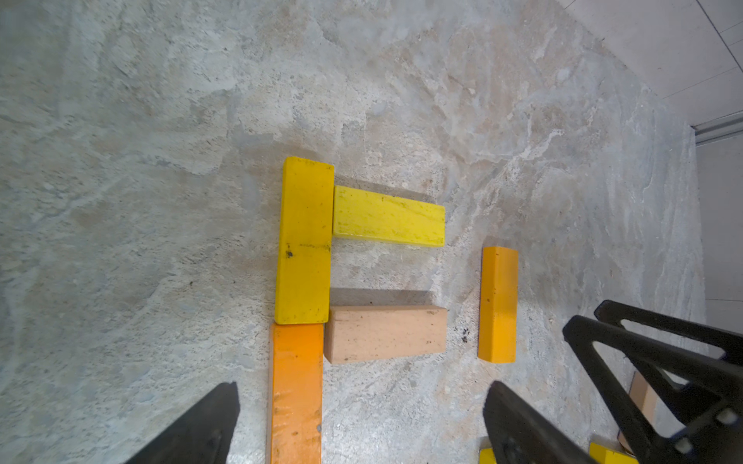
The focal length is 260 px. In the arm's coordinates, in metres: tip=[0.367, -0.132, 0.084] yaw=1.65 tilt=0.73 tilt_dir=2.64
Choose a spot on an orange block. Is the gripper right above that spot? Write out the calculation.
Orange block: pixel (295, 376)
Spot straight below the gripper: (315, 351)
Gap right in the picture: about -0.010 m
Gap up in the picture: about -0.011 m
Picture right, in the arm's axes = (cos(yaw), sin(yaw)) = (cos(1.65), sin(1.65)) = (-0.079, 0.997)
Picture up, in the arm's axes = (-sin(yaw), cos(yaw)) = (-0.997, -0.079)
Move = gap right * picture right + gap up * picture up = -0.010 * (-0.079, 0.997) + (-0.011) * (-0.997, -0.079) = (0.012, -0.009) m
Target = tip + move = (0.367, -0.132) + (0.012, -0.009) = (0.379, -0.141) m
Length of the move = sqrt(0.012^2 + (-0.009)^2) = 0.015 m
Lined up (within 0.02 m)? 0.015 < 0.02, so yes
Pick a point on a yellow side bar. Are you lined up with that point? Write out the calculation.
Yellow side bar: pixel (370, 216)
Spot straight below the gripper: (315, 351)
Gap right in the picture: about 0.033 m
Gap up in the picture: about 0.075 m
Picture right, in the arm's axes = (cos(yaw), sin(yaw)) = (cos(1.65), sin(1.65)) = (-0.079, 0.997)
Picture up, in the arm's axes = (-sin(yaw), cos(yaw)) = (-0.997, -0.079)
Move = gap right * picture right + gap up * picture up = 0.033 * (-0.079, 0.997) + 0.075 * (-0.997, -0.079) = (-0.077, 0.027) m
Target = tip + move = (0.367, -0.132) + (-0.077, 0.027) = (0.290, -0.105) m
Length of the move = sqrt((-0.077)^2 + 0.027^2) = 0.082 m
Lined up (within 0.02 m)? 0.082 >= 0.02, so no
